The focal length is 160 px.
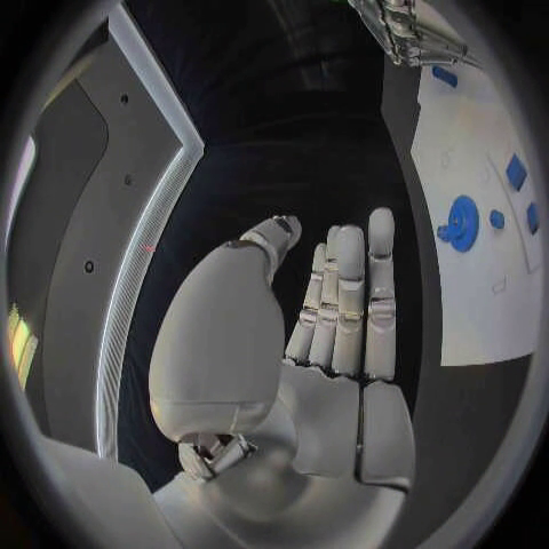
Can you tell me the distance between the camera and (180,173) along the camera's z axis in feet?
4.09

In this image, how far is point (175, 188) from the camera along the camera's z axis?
123.1 centimetres

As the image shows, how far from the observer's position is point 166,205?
118.1 centimetres

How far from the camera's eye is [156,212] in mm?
1118

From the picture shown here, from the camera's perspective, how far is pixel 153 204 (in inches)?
43.35

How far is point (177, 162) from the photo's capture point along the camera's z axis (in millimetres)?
1210

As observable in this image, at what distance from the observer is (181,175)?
4.129 ft
